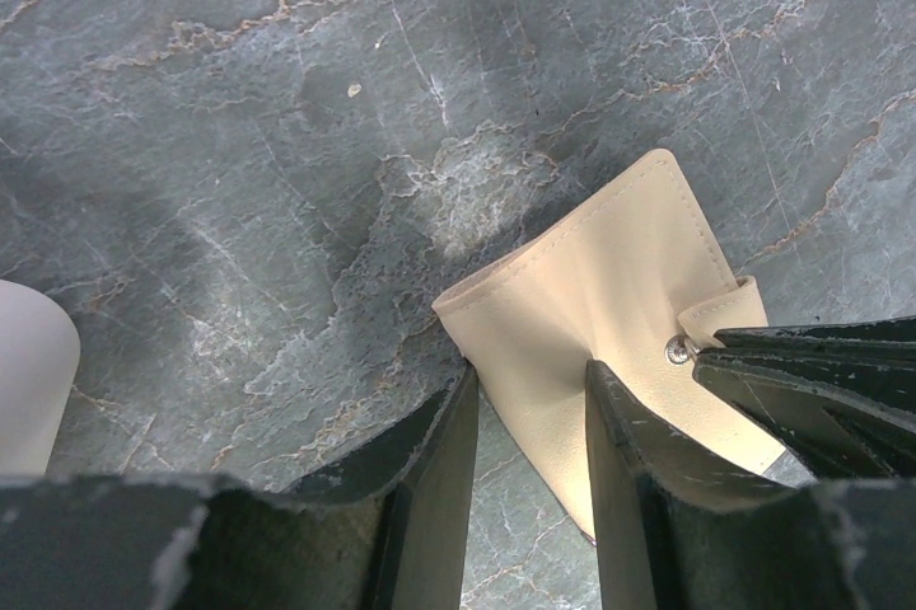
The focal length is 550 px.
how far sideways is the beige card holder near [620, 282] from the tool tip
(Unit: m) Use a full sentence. The arm's lateral step to align the jaws with the beige card holder near [620, 282] is 0.024 metres right.
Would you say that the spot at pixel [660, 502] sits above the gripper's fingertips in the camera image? No.
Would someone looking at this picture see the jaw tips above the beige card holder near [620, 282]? No.
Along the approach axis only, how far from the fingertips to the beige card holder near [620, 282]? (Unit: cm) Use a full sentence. For the fingertips to be even with the beige card holder near [620, 282], the arm must advance 1.8 centimetres.
